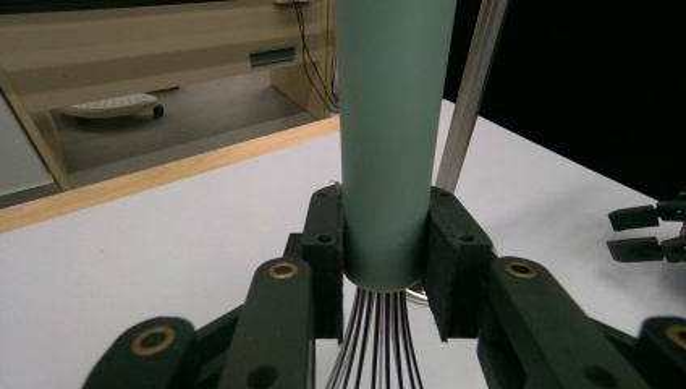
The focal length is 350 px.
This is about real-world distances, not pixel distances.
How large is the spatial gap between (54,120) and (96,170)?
0.550m

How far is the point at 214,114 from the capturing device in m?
1.847

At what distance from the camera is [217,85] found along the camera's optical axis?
2.133m

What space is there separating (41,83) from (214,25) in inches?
23.40

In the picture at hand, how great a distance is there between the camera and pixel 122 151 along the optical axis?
154.3cm

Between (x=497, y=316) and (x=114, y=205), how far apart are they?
444 millimetres

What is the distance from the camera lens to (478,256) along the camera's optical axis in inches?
2.98

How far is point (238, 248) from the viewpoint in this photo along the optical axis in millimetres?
364

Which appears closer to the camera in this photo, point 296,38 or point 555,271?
point 555,271

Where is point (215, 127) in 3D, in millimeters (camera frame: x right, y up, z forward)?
(-632, 335, 1741)

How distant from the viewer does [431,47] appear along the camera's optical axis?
0.229ft

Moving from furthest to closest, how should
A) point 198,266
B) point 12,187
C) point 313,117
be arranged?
point 313,117 > point 12,187 > point 198,266

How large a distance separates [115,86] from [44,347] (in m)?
1.238

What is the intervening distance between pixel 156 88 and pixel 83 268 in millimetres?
1192

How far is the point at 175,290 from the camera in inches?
12.61

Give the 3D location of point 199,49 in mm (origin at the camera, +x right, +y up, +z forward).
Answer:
(-546, 553, 1329)

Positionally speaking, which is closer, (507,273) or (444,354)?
(507,273)

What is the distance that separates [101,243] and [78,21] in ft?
3.652

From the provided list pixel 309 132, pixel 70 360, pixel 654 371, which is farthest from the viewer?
pixel 309 132

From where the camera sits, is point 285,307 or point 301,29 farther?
point 301,29

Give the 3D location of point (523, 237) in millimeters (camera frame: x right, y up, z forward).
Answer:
(205, -48, 398)

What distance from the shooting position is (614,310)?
329 mm

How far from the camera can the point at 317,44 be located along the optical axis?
1.587 meters
